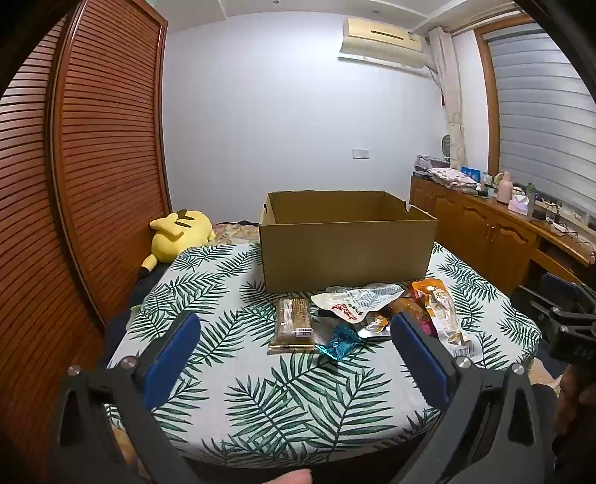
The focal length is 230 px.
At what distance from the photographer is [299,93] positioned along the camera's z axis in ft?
5.737

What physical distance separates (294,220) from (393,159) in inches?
78.25

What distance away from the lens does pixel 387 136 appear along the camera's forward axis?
77.52 inches

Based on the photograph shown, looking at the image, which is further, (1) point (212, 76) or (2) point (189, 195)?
(2) point (189, 195)

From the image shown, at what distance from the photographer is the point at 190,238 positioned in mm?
1001

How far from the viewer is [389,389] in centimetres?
20.1

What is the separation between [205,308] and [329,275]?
21.0cm

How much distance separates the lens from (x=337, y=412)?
0.601 feet

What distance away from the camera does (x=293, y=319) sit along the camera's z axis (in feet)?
0.957

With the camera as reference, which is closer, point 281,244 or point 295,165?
point 281,244

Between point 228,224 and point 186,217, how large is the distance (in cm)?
33.9

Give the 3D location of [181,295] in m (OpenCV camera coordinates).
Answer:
(-0.207, 0.088, 0.370)

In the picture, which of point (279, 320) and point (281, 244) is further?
point (281, 244)

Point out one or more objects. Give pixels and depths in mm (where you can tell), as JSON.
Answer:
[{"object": "orange-and-clear packet", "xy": [443, 317]}, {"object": "leaf-print table", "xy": [283, 402], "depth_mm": 198}, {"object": "blue foil candy", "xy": [341, 344], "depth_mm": 253}, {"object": "yellow plush toy", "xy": [179, 235], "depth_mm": 928}, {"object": "brown biscuit pack", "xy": [294, 324], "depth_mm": 283}, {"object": "open cardboard box", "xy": [346, 250], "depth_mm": 352}]

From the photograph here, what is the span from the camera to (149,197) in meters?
0.933

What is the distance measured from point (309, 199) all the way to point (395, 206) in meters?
0.209

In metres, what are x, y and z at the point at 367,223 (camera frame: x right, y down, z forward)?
(0.107, -0.036, 0.333)

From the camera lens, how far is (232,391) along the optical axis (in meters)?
0.208
